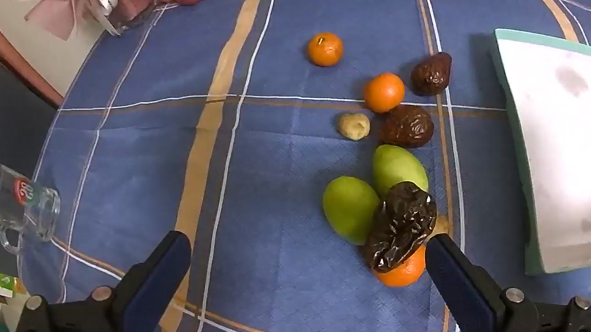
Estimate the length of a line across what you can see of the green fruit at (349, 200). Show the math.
Physical size ≈ 4.1 cm
Edge pixels: (340, 235), (356, 178)
Size in pixels = √((356 - 340)² + (235 - 178)²) = 59 px
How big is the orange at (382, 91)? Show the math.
Physical size ≈ 3.0 cm
Edge pixels: (373, 77), (394, 107)
Size in pixels = √((394 - 373)² + (107 - 77)²) = 37 px
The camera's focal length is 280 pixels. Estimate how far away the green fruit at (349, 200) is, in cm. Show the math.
Distance = focal length × physical size / size in pixels = 280 × 4.1 / 59 = 19.5 cm
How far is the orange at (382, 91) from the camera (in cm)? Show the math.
Distance = focal length × physical size / size in pixels = 280 × 3.0 / 37 = 22.7 cm
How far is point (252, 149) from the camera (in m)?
0.254
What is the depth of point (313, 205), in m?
0.220
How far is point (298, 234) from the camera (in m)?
0.213
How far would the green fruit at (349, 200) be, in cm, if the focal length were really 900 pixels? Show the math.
Distance = focal length × physical size / size in pixels = 900 × 4.1 / 59 = 62.5 cm
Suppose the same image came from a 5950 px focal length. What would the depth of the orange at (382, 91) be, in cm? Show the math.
Distance = focal length × physical size / size in pixels = 5950 × 3.0 / 37 = 482.4 cm
